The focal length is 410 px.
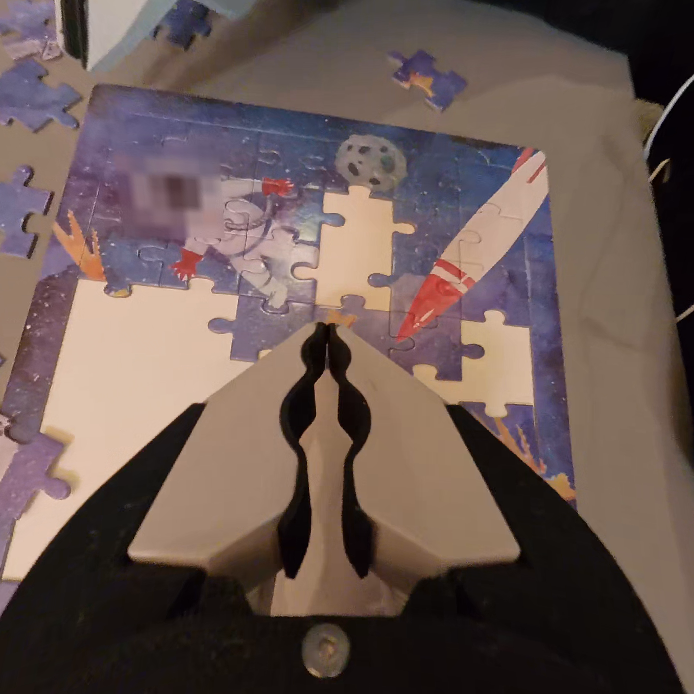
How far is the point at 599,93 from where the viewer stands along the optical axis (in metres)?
0.236

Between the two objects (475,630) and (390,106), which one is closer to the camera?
(475,630)

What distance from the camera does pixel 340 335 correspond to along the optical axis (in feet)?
0.408

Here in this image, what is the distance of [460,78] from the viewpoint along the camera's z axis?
22.4cm

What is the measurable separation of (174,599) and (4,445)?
0.125 m

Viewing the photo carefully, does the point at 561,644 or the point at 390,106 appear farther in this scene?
the point at 390,106

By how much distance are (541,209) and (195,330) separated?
0.558ft

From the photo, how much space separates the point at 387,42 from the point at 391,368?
200 millimetres

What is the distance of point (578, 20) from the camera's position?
23.8 cm

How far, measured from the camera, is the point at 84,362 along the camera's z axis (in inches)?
5.94

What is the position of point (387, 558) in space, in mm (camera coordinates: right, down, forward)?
(7, 37, 69)

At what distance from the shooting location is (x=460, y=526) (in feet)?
0.224

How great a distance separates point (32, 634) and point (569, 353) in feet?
0.636

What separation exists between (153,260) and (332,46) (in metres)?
0.146

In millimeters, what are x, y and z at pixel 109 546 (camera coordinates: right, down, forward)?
(-38, 32, 63)

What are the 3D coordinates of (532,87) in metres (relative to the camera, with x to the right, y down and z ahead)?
(0.098, -0.136, 0.230)

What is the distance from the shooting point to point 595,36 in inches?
9.60

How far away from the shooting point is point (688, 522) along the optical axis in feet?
0.545

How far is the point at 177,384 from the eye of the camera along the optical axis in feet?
0.504

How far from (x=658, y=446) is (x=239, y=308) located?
0.184m
